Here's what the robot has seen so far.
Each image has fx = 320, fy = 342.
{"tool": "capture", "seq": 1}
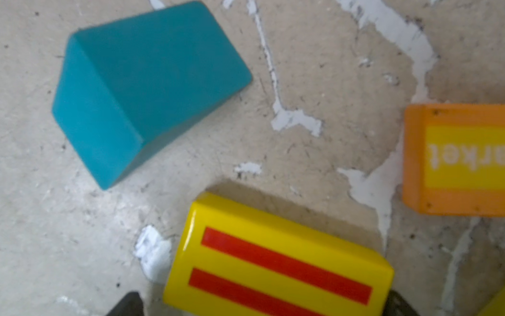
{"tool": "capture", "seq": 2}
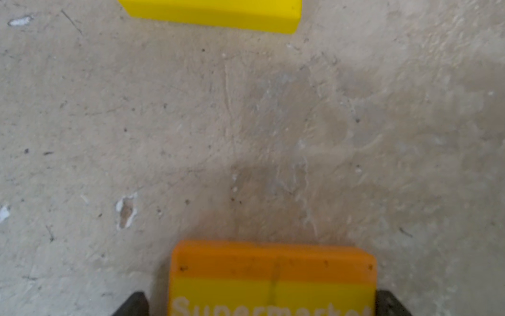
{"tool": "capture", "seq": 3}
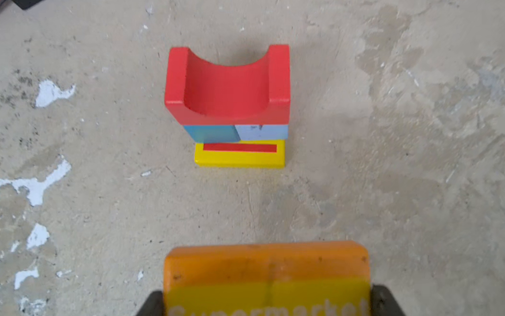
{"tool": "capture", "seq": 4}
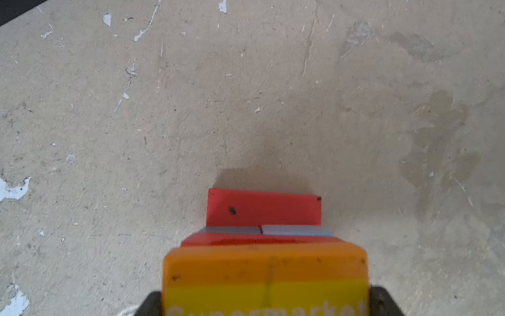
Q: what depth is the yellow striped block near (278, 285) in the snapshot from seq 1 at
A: Depth: 3.6 inches.
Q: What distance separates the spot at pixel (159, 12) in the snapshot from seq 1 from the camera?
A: Close to 3.4 inches.
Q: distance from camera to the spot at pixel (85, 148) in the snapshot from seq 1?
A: 3.8 inches from the camera.
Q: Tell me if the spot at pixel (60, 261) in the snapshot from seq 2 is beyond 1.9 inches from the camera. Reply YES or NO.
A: YES
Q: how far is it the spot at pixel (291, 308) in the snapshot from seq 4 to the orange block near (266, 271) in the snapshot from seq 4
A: Roughly 0.4 inches in a straight line.
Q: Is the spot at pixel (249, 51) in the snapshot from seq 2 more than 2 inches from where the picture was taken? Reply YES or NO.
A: YES
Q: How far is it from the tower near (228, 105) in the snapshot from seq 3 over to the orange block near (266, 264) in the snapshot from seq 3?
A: Around 3.4 inches.
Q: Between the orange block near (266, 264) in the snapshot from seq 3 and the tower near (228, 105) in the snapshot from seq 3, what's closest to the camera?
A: The orange block is closest.
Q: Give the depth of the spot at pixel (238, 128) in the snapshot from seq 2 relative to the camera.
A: Somewhere near 4.3 inches.
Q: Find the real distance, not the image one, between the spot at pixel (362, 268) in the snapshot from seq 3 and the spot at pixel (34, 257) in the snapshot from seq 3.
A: It's about 8.4 inches.
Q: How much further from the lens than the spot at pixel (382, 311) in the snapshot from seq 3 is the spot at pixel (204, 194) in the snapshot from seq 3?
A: Something like 5.3 inches.
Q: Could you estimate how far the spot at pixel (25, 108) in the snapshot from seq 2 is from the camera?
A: Its depth is about 4.2 inches.
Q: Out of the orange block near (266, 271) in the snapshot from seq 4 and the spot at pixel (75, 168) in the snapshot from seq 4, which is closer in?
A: I'd say the orange block near (266, 271) in the snapshot from seq 4.
